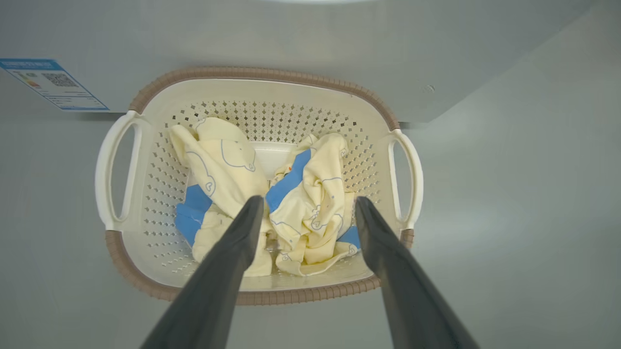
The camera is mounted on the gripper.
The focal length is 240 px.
camera-to-point column 113, row 77 distance - 258 mm.
camera-to-point column 508, row 150 distance - 496 mm.
camera-to-point column 358, row 304 distance - 347 mm.
camera-to-point column 54, row 58 distance - 223 mm.
camera-to-point column 368, row 183 distance - 310 mm.
camera-to-point column 551, row 264 distance - 437 mm.
